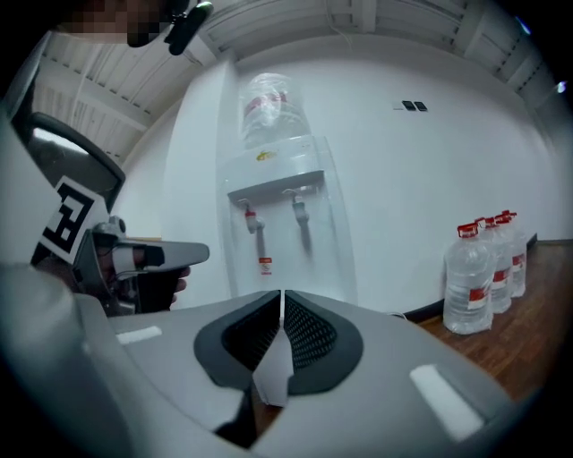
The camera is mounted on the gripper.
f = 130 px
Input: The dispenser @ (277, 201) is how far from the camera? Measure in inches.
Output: 12.5 inches
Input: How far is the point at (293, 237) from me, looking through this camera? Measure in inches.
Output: 12.1 inches
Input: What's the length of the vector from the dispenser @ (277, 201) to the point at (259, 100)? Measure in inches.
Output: 15.3 inches
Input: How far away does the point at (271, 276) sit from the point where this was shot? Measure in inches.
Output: 12.2 inches
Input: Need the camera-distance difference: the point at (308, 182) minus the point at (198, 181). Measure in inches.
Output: -12.9 inches
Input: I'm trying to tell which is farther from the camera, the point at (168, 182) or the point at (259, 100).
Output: the point at (168, 182)
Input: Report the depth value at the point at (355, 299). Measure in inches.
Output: 9.5 inches
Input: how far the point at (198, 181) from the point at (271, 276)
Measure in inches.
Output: 24.9 inches
